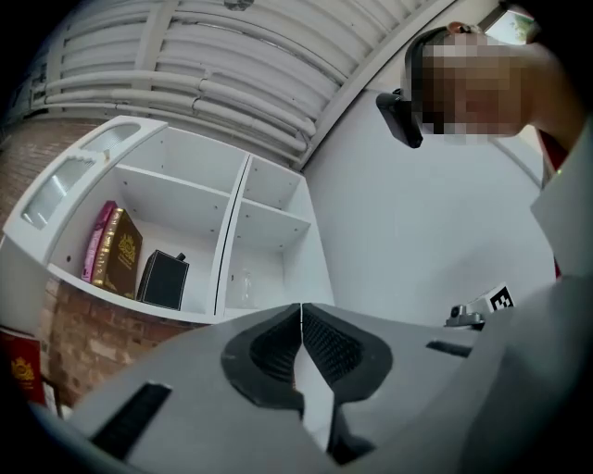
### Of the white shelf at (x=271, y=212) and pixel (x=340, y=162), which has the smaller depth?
the white shelf at (x=271, y=212)

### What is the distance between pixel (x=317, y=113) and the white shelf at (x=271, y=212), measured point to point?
1.463 meters

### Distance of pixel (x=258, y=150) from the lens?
1.164 meters

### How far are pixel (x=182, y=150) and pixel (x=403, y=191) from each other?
1.040 meters

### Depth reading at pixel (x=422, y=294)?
0.409 meters

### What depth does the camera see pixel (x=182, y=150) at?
0.464 meters

